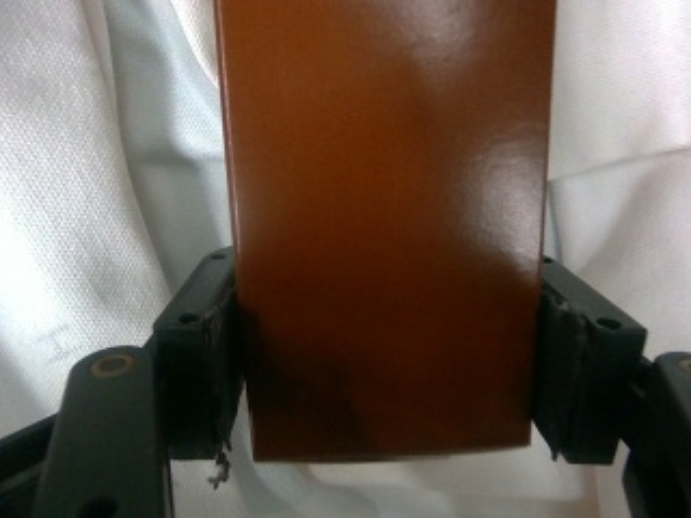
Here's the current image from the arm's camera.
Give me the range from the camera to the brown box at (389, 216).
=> 7.3 cm
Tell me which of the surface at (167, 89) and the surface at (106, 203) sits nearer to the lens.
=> the surface at (106, 203)
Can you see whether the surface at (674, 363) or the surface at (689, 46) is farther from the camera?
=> the surface at (689, 46)
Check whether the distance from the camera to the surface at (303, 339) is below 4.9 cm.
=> no
